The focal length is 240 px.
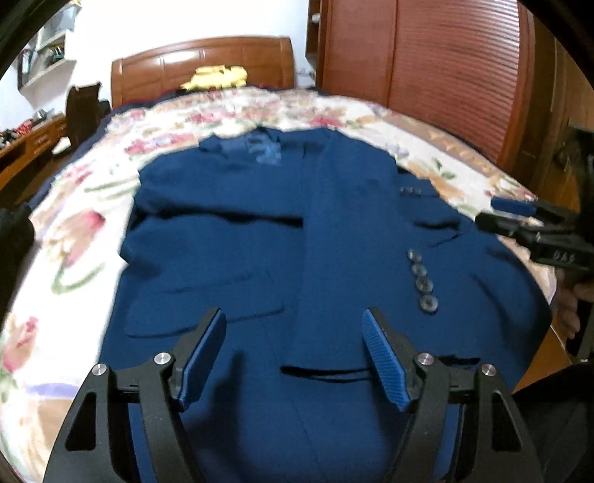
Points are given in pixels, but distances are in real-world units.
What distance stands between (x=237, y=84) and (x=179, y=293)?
1.592m

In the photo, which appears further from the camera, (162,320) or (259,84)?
(259,84)

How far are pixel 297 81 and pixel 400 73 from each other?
45.43 inches

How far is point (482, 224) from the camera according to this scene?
0.160 meters

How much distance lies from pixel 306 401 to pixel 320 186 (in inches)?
9.49

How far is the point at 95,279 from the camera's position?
7.29 inches

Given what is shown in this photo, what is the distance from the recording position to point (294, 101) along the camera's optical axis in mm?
1075

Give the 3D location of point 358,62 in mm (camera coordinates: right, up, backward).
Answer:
(360, 1042, -1055)

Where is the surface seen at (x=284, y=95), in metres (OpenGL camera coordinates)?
(-0.076, 0.934, -1.307)

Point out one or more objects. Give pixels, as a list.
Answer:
- jacket (298,240)

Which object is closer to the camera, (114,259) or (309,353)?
(309,353)

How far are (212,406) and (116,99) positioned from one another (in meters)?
1.932

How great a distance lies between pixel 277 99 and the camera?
1115 mm

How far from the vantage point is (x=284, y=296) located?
0.585 feet

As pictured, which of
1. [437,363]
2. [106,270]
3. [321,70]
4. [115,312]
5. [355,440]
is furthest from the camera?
[321,70]

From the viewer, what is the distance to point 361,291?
0.145m

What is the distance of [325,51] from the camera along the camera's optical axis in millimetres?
1270

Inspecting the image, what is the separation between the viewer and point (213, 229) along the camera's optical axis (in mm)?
238
